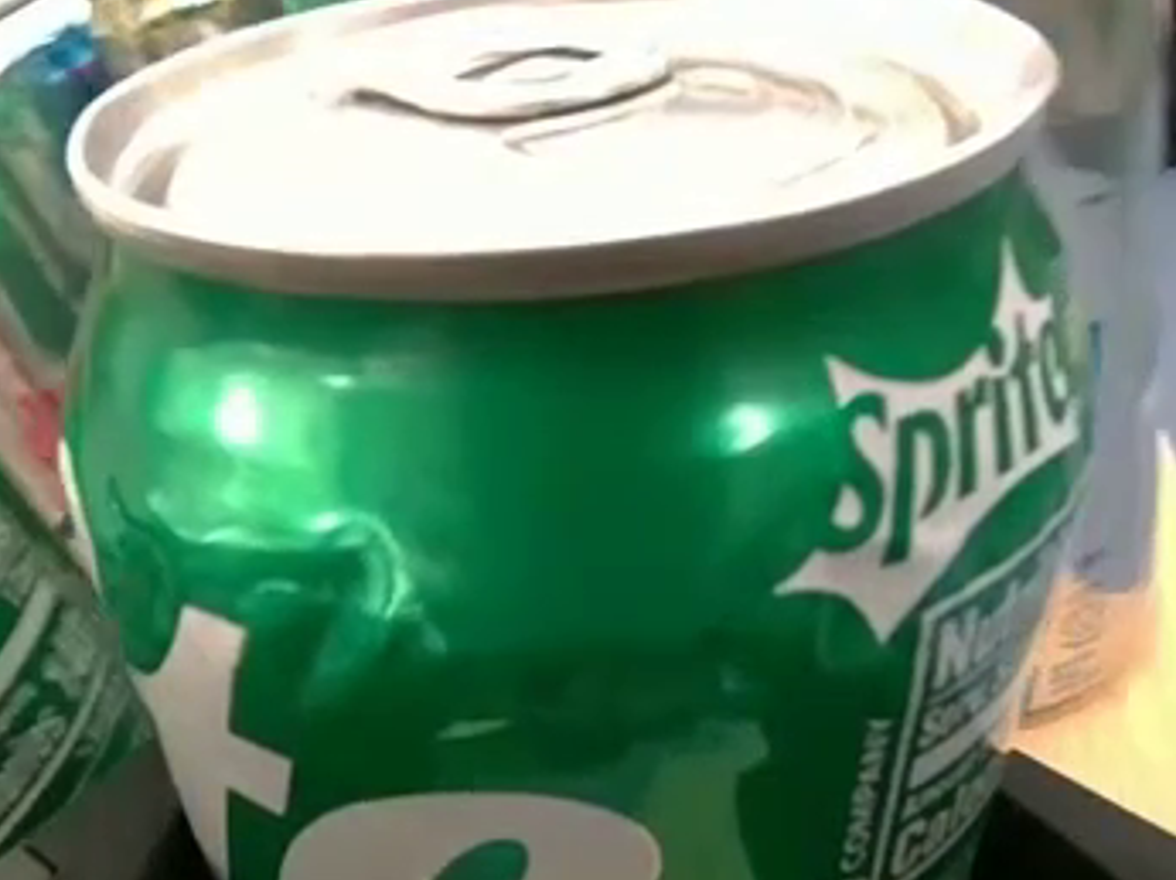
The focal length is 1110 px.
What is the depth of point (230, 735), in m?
0.065
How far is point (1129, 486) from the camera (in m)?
0.150
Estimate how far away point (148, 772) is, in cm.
8.8
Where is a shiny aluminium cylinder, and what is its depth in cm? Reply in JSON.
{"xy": [574, 615], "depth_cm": 5.7}
